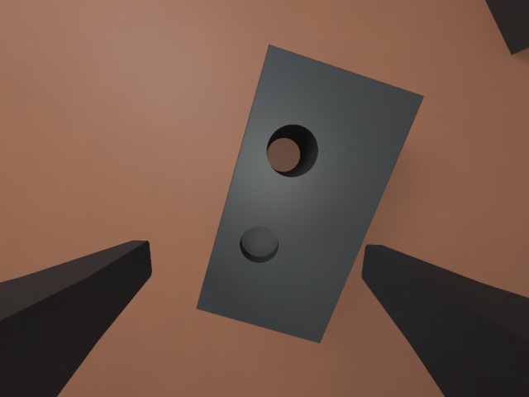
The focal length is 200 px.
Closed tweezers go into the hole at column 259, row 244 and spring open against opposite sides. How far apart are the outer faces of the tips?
~2.2 centimeters
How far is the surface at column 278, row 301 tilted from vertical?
~90°
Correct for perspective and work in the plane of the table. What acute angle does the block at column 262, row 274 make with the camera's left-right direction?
~73°
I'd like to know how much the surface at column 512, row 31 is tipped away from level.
~90°
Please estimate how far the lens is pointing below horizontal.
~80°
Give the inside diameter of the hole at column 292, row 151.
~2.7 centimeters
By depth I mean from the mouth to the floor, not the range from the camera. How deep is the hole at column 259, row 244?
~0.8 centimeters
